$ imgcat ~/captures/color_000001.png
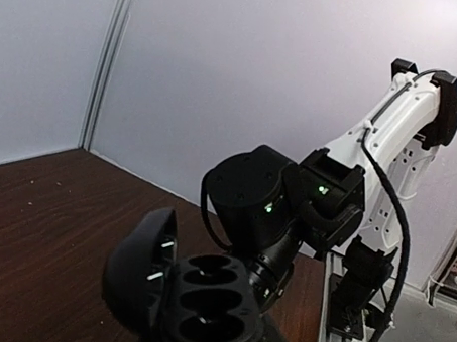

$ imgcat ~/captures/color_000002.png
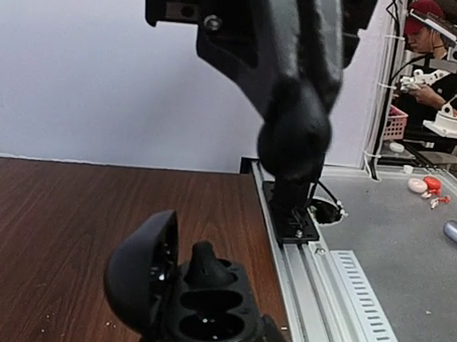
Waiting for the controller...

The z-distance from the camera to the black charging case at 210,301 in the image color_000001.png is 8.1 centimeters.
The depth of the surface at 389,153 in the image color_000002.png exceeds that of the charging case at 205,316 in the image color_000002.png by 86.5 centimeters.
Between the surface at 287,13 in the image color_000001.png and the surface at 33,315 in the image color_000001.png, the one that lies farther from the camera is the surface at 287,13 in the image color_000001.png.
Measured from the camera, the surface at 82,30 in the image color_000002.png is 64.4 centimeters away.
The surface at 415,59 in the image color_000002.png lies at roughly 68.5 centimeters from the camera.
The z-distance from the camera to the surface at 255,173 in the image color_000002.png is 74.0 centimeters.
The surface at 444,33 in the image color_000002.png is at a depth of 55.4 centimeters.
